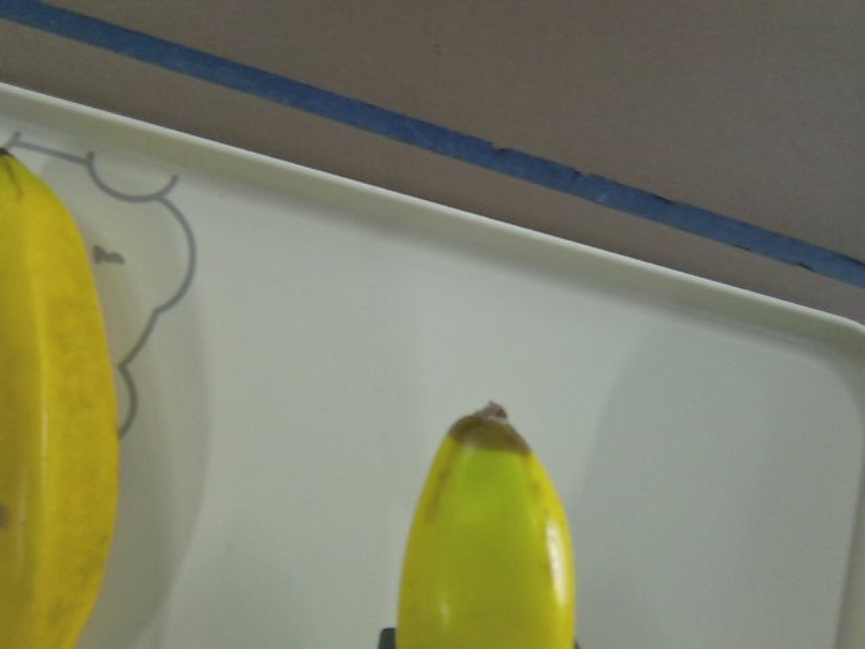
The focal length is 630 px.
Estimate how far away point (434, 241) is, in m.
0.211
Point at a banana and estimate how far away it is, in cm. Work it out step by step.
Pixel: (488, 564)
Edges: (412, 525), (566, 525)
Apparent size = 566 − 412 = 154 px
Physical size ≈ 3.2 cm
Distance from the camera = focal length × physical size / apparent size = 630 × 3.2 / 154 = 13.1 cm
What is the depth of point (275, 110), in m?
0.216
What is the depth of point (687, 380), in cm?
21.0
